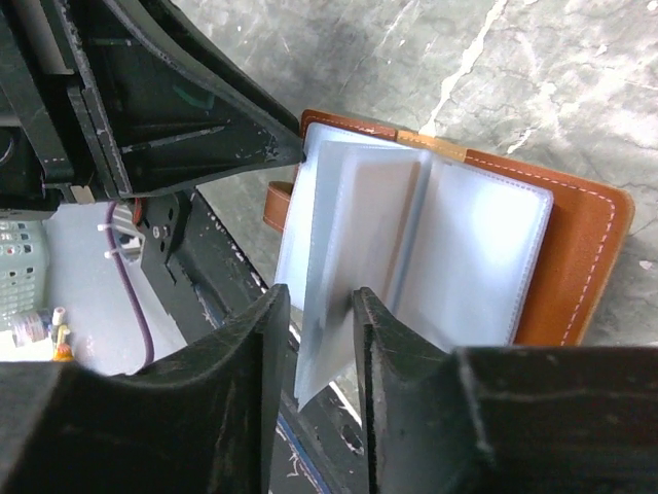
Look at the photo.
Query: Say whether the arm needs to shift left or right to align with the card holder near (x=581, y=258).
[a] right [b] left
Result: a
